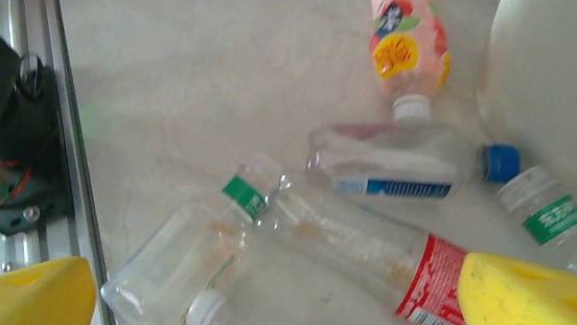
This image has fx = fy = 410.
When handing tools across in bottom-to-top image order, which of the white-capped bottle at (570,233) or the pink bottle at (410,45) passes over last? Answer: the pink bottle
In a left-right mirrored copy of the photo, which side of the pink bottle at (410,45) is the white-capped bottle at (570,233) on, right or left? Answer: left
To put the white-capped bottle at (570,233) on the opposite side of the pink bottle at (410,45) in the camera's view, should it be moved left or right? Answer: left
